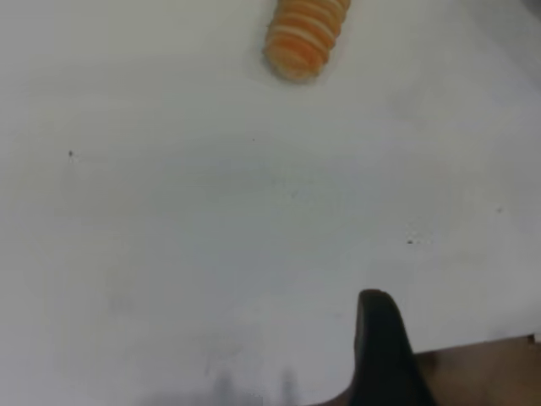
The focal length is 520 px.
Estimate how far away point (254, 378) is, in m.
0.40
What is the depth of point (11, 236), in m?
0.42
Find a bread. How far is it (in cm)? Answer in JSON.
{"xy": [306, 35], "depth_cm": 45.1}
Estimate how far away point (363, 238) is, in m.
0.44
